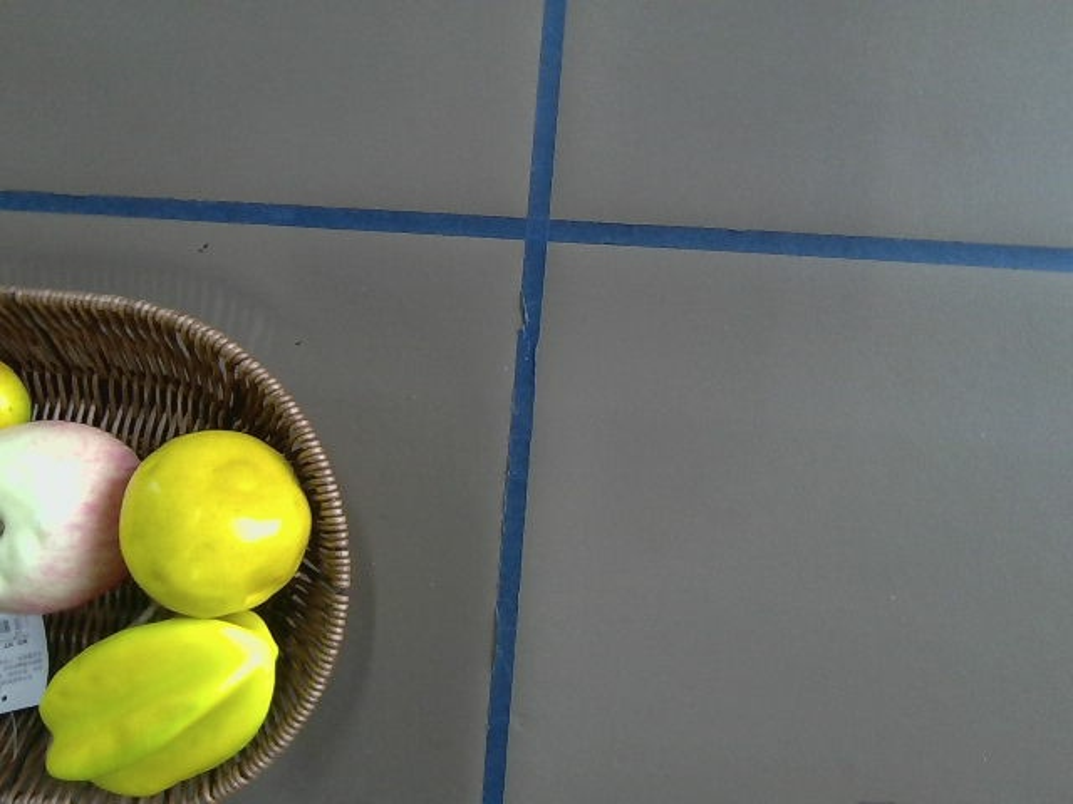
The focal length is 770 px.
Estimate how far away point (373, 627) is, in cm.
36.5
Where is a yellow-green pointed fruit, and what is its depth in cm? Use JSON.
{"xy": [165, 699], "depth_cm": 29.7}
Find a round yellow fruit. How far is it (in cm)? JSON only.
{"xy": [213, 515], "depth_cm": 29.3}
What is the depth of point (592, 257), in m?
0.350
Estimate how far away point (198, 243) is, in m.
0.368
